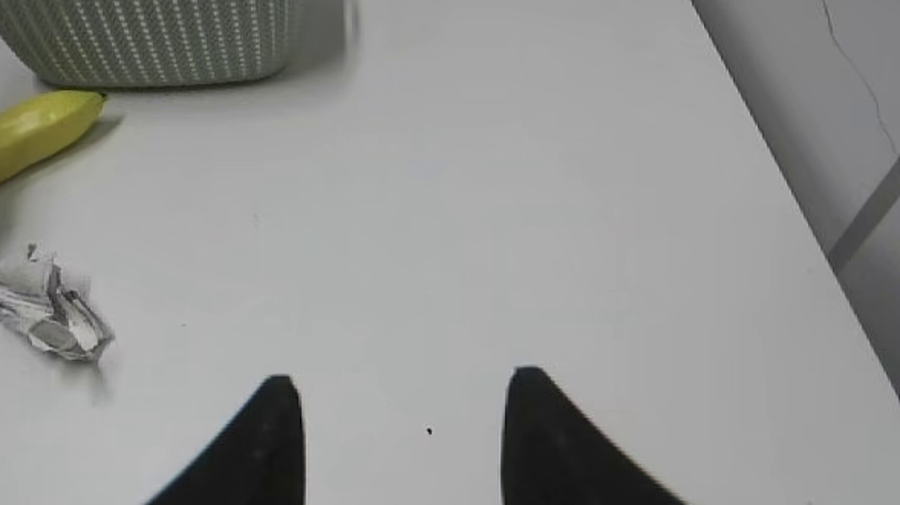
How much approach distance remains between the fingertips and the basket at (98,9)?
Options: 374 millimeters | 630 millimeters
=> 374 millimeters
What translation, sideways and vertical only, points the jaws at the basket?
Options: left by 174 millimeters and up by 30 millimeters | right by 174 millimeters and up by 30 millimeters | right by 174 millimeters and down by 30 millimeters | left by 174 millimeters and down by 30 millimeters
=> left by 174 millimeters and up by 30 millimeters
